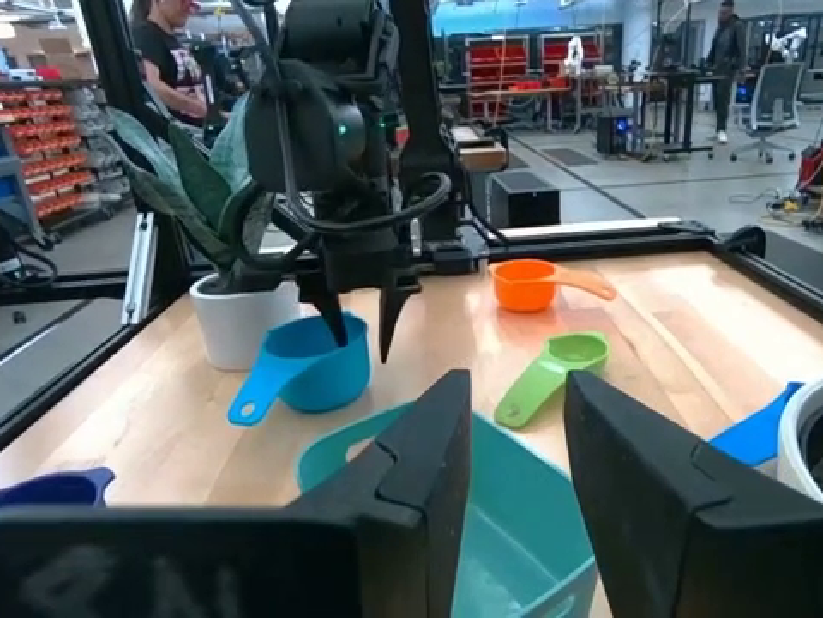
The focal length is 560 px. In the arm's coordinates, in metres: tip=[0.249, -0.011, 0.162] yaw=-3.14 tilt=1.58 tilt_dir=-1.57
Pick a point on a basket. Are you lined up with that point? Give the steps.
Basket: at (527, 574)
Going straight down, the gripper lands: below the picture
Error right in the picture: about 0.005 m
Error up in the picture: about 0.120 m
Picture right, in the arm's axes = (cos(yaw), sin(yaw)) = (cos(-3.14), sin(-3.14)) = (-1.000, -0.002)
Picture up, in the arm's axes = (-sin(yaw), cos(yaw)) = (0.002, -1.000)
Move = error right * picture right + error up * picture up = 0.005 * (-1.000, -0.002) + 0.120 * (0.002, -1.000) = (-0.005, -0.120) m
New position = tip + move = (0.249, -0.011) + (-0.005, -0.120) = (0.244, -0.131) m
Distance to move = sqrt((-0.005)^2 + (-0.120)^2) = 0.120 m
Lined up (within 0.02 m)? 0.120 >= 0.02, so no
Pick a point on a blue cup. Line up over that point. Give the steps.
Blue cup: at (309, 371)
Going straight down, the gripper lands: below the picture
Error right in the picture: about -0.146 m
Error up in the picture: about 0.284 m
Picture right, in the arm's axes = (cos(yaw), sin(yaw)) = (cos(-3.14), sin(-3.14)) = (-1.000, -0.002)
Picture up, in the arm's axes = (-sin(yaw), cos(yaw)) = (0.002, -1.000)
Move = error right * picture right + error up * picture up = -0.146 * (-1.000, -0.002) + 0.284 * (0.002, -1.000) = (0.147, -0.284) m
New position = tip + move = (0.249, -0.011) + (0.147, -0.284) = (0.396, -0.295) m
Distance to move = sqrt(0.147^2 + (-0.284)^2) = 0.320 m
Lined up before moving (within 0.02 m)? 0.320 >= 0.02, so no
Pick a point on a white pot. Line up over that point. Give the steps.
White pot: at (237, 316)
Going straight down, the gripper lands: below the picture
Error right in the picture: about -0.231 m
Error up in the picture: about 0.368 m
Picture right, in the arm's axes = (cos(yaw), sin(yaw)) = (cos(-3.14), sin(-3.14)) = (-1.000, -0.002)
Picture up, in the arm's axes = (-sin(yaw), cos(yaw)) = (0.002, -1.000)
Move = error right * picture right + error up * picture up = -0.231 * (-1.000, -0.002) + 0.368 * (0.002, -1.000) = (0.232, -0.368) m
New position = tip + move = (0.249, -0.011) + (0.232, -0.368) = (0.481, -0.379) m
Distance to move = sqrt(0.232^2 + (-0.368)^2) = 0.435 m
Lined up before moving (within 0.02 m)? 0.435 >= 0.02, so no
